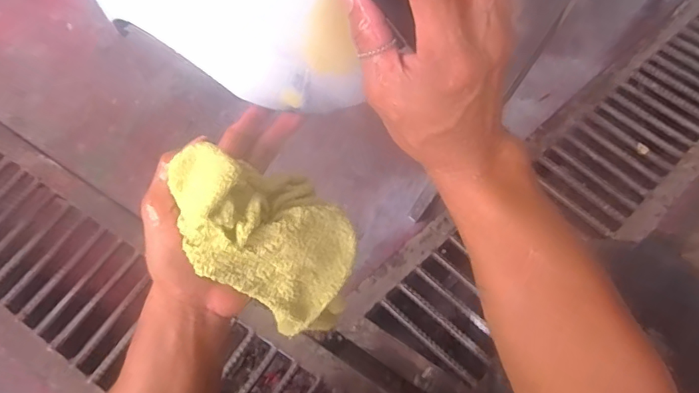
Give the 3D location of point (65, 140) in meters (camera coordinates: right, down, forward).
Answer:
(-0.639, -0.127, 1.119)

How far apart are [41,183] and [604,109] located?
1301mm

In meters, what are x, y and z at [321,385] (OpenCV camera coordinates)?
(-0.050, 0.335, 0.882)

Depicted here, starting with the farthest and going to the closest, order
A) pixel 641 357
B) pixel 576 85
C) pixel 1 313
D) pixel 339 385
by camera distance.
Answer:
pixel 576 85 > pixel 1 313 > pixel 339 385 > pixel 641 357

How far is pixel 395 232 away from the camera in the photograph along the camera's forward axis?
100.6cm

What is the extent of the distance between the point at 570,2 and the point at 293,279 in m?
0.709

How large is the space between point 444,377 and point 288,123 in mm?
685

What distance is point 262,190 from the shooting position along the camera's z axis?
320 millimetres

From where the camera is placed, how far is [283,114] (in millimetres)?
385

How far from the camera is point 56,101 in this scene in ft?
3.857

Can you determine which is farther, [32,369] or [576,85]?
[576,85]

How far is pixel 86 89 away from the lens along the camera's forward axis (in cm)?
118.4

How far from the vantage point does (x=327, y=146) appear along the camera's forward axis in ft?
3.598

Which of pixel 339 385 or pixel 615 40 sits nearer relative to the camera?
pixel 339 385

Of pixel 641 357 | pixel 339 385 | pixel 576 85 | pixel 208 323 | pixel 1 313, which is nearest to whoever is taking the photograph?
pixel 641 357

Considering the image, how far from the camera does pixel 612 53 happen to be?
1.251 m

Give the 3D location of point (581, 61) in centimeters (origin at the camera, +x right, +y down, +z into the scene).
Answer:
(57.0, -33.2, 122.3)

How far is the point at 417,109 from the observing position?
27.8 cm

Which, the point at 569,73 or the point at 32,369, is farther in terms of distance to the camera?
the point at 569,73

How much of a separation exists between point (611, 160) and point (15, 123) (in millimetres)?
1378

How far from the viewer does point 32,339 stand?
3.122 feet

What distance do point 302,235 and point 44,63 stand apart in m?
1.221

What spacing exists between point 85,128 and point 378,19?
1046 millimetres
